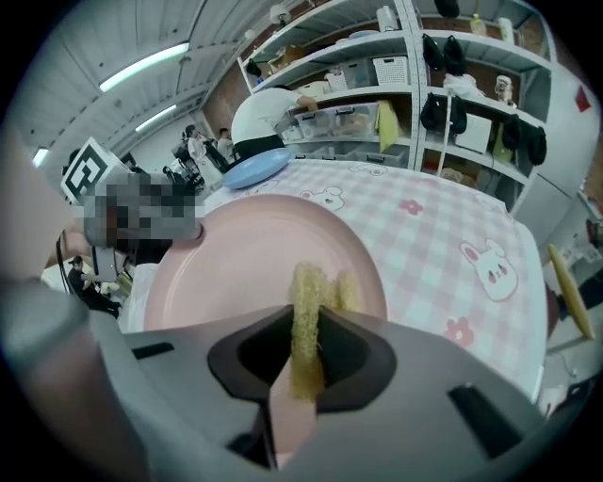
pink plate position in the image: (236, 274)
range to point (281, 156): 44 centimetres
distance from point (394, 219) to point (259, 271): 18 centimetres
